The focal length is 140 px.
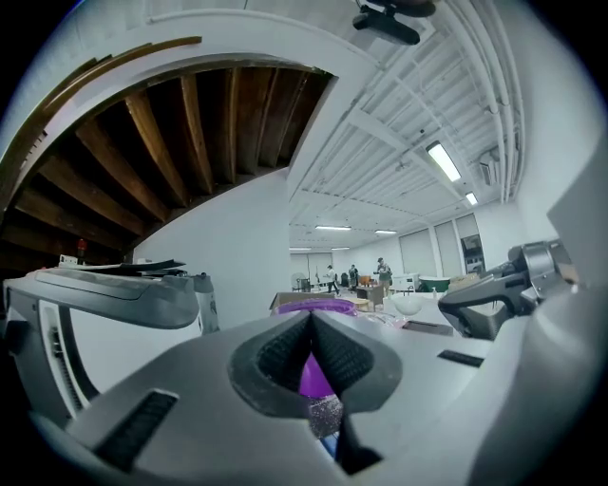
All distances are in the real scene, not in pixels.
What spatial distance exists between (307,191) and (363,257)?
3673mm

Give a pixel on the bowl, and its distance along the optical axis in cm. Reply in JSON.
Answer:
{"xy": [319, 306], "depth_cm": 32.8}

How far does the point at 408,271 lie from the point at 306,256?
378.6 cm

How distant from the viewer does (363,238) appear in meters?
4.987

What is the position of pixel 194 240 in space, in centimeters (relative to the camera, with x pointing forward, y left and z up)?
(123.0, 115.0, 0.8)

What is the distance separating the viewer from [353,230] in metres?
4.400

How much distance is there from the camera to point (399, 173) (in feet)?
7.006

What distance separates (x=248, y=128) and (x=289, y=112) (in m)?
0.375

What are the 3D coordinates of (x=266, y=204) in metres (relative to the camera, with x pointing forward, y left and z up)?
(1.670, 0.501, 0.449)

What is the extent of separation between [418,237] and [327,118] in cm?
516.4

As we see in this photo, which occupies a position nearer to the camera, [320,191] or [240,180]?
[240,180]

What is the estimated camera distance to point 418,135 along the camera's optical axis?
1323mm

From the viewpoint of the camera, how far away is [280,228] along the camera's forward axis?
1738 mm

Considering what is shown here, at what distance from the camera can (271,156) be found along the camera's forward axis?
147.1cm

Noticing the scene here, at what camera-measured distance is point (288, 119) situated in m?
1.041

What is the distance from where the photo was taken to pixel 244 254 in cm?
146.8

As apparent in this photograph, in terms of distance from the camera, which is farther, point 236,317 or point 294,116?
point 236,317
